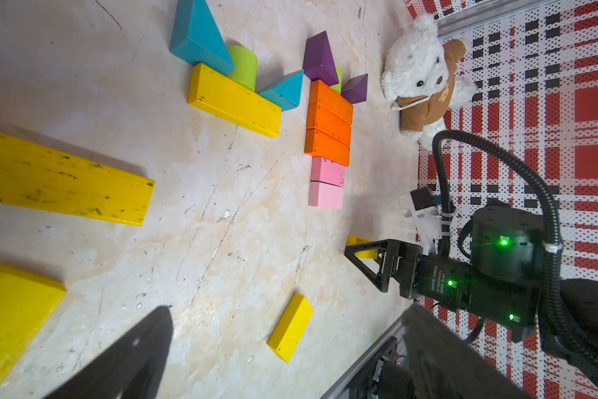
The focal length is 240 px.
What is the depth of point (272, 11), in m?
0.26
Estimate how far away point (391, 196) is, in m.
0.53
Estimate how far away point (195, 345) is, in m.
0.20
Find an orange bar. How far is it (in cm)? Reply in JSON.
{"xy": [323, 146], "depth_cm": 30.6}
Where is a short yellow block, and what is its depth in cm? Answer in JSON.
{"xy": [218, 96], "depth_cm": 19.4}
